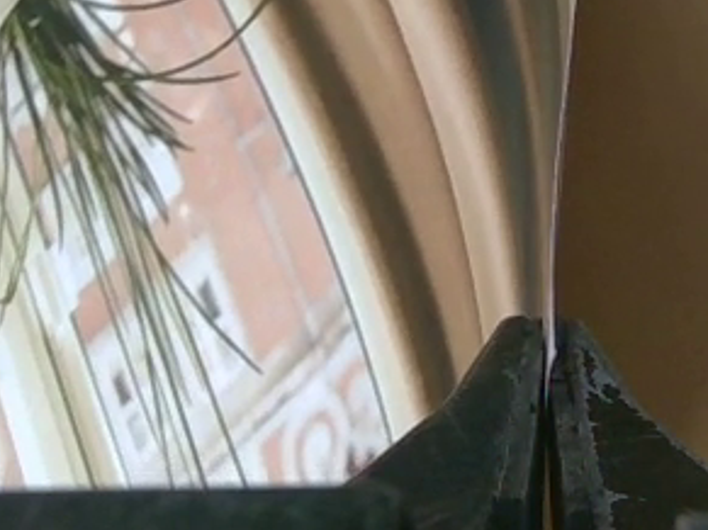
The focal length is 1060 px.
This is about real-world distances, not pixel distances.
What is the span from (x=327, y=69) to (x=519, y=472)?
20.8 cm

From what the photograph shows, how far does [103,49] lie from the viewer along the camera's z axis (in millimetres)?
348

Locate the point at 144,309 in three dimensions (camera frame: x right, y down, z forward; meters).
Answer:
(-0.058, 0.012, 0.324)

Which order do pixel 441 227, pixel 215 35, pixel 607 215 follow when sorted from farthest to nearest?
pixel 215 35
pixel 441 227
pixel 607 215

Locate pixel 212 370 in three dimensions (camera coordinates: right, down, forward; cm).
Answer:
(-3.7, 2.8, 30.4)

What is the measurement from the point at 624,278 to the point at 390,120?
3.09 inches

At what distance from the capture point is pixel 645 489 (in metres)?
0.085

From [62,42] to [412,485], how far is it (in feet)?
1.000

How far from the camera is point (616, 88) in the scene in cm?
23.0

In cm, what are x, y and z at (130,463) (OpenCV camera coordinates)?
(-6.1, 5.5, 32.1)

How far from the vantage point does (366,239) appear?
27.3cm

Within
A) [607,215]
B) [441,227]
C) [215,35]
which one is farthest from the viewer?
[215,35]

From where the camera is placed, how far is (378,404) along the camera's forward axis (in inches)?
10.35

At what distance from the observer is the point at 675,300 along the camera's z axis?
0.708ft

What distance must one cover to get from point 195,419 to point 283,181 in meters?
0.070

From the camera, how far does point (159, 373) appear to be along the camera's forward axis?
0.317 metres

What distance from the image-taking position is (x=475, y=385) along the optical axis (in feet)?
0.376

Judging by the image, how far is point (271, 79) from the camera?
0.982 feet

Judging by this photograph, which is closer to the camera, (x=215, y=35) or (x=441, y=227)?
(x=441, y=227)

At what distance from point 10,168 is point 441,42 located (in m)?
0.174

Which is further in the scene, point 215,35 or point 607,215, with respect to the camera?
point 215,35

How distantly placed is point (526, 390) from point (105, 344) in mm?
239
